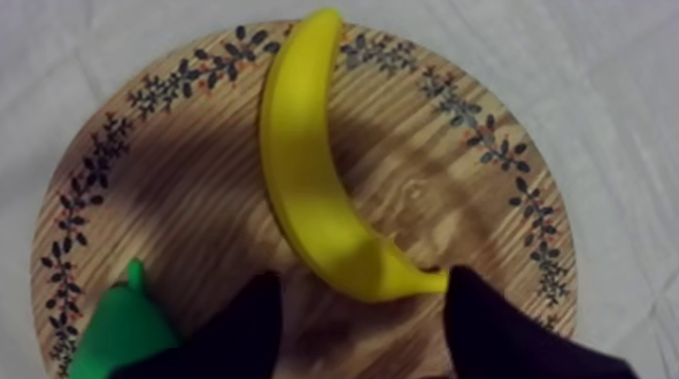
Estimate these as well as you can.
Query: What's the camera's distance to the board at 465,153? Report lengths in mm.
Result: 237
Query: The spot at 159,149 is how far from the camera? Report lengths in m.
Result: 0.221
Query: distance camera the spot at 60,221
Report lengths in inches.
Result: 8.3
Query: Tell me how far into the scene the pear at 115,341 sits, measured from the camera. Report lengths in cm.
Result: 17.9
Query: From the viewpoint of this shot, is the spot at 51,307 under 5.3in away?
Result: no
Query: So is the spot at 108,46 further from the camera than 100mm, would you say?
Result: yes
